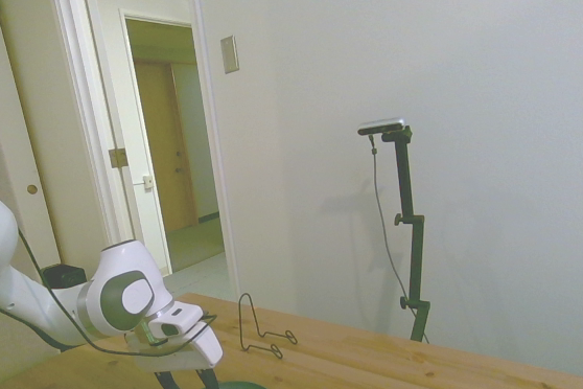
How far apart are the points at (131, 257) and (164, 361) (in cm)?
21.1
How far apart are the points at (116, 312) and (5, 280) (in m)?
0.156
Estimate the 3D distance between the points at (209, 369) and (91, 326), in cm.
23.1
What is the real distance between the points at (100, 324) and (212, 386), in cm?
24.9
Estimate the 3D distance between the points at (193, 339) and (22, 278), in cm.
27.7
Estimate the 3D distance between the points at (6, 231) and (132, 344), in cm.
37.0
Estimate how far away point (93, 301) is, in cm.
60.5
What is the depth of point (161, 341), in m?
0.726
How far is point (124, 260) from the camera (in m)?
0.670
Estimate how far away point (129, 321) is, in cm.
62.0
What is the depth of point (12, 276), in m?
0.591
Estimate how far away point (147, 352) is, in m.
0.775
